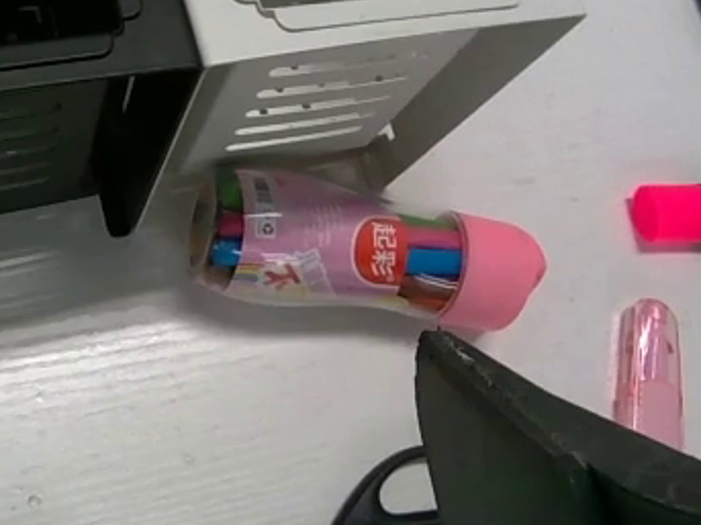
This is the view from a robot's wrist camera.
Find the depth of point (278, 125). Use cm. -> 25.7 cm
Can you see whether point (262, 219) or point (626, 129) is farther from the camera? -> Point (626, 129)
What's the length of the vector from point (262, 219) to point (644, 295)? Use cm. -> 19.3 cm
